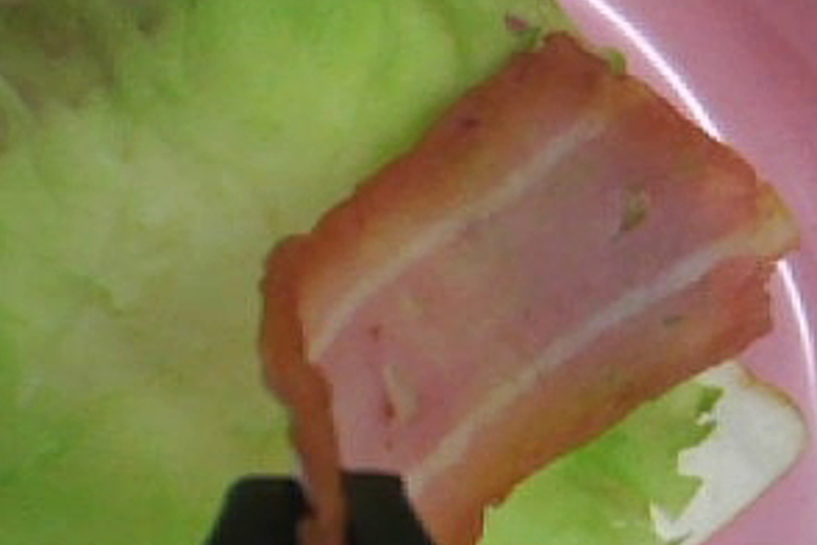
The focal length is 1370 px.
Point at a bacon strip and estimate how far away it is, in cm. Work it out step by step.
Location: (568, 248)
Endpoints: (396, 162), (599, 430)
Size in pixels = √((599 − 396)² + (430 − 162)²) = 336 px
Real size ≈ 4.4 cm
Distance = focal length × real size / size in pixels = 1370 × 4.4 / 336 = 17.9 cm
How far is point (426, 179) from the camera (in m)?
0.174
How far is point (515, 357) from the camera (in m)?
0.170
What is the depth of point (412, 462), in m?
0.165
